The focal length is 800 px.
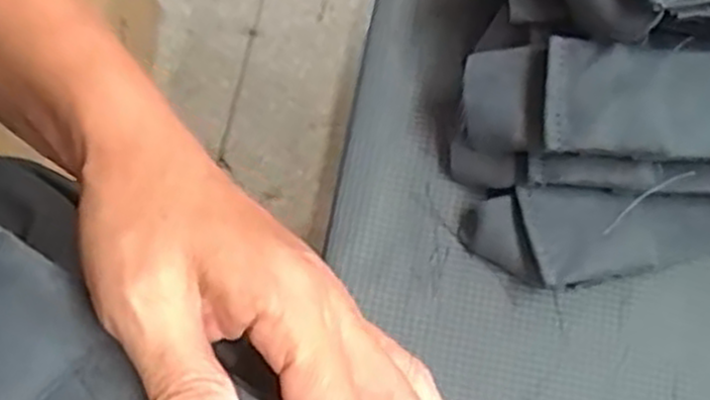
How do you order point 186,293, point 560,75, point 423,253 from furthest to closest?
1. point 423,253
2. point 560,75
3. point 186,293

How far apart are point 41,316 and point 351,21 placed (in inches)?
51.76

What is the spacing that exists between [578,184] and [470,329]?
0.249 ft

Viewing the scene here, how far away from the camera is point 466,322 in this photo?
1.098 ft

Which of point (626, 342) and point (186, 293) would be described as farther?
point (626, 342)

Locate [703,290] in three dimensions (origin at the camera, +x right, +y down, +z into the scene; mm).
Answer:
(149, 39, 329)

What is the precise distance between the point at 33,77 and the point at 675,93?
23.3cm

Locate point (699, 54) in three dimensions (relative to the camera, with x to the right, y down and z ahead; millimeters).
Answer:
(141, -59, 320)

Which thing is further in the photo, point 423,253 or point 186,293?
point 423,253

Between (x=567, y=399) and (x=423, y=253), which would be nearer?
(x=567, y=399)

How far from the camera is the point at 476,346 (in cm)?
33.0

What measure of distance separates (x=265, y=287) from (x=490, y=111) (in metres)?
0.163

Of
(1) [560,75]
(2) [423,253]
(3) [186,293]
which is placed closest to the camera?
(3) [186,293]

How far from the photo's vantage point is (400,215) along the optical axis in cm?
36.3

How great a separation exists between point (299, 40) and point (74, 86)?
1.340 metres

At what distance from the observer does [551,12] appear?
1.095 ft

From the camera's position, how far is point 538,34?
33.7 cm

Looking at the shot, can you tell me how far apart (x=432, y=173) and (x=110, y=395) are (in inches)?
7.50

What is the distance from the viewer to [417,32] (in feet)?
1.351

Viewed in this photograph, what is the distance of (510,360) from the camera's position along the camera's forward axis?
1.065 ft

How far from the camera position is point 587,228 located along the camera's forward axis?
0.330m

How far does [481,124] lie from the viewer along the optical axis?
339 mm

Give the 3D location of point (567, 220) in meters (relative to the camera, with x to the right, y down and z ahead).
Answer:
(0.090, 0.009, 0.332)
